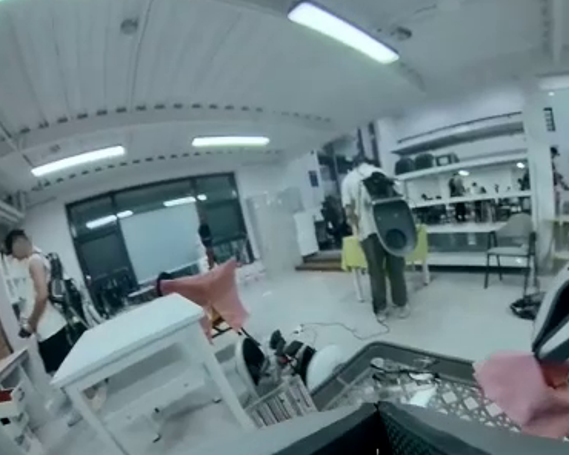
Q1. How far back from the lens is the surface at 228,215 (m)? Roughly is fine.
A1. 5.3

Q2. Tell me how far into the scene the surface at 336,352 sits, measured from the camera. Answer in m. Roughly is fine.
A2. 1.0

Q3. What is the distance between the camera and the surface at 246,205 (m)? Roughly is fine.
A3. 5.3

